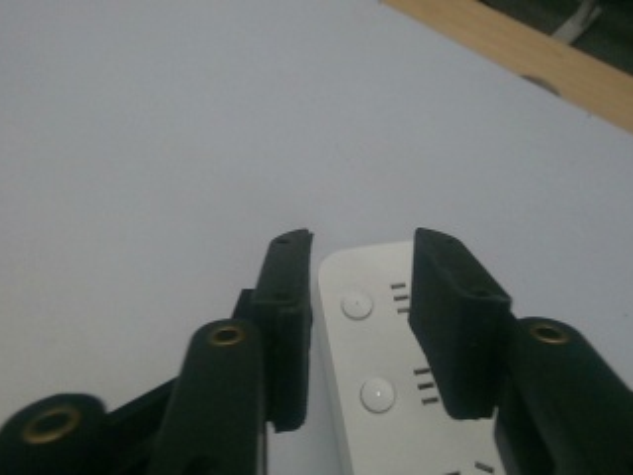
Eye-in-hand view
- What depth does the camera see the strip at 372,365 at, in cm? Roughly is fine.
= 18
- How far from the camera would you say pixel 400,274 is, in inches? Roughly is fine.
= 8
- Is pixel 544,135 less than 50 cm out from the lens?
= yes
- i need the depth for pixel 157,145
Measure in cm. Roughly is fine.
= 28
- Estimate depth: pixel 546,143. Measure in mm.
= 293
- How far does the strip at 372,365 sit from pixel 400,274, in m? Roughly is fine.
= 0.05
